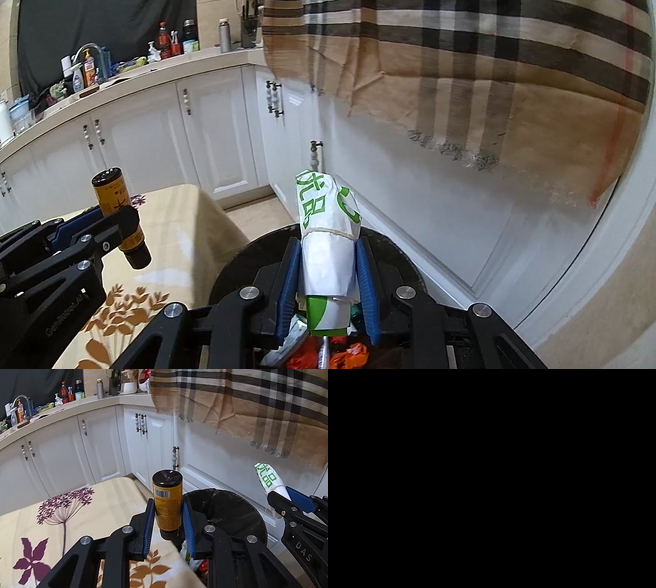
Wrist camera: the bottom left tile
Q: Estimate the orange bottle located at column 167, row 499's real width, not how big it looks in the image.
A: approximately 2 centimetres
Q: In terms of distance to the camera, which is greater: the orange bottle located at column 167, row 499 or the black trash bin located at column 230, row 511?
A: the black trash bin
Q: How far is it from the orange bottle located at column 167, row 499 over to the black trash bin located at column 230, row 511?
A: approximately 36 centimetres
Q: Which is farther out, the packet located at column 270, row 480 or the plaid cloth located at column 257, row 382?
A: the plaid cloth
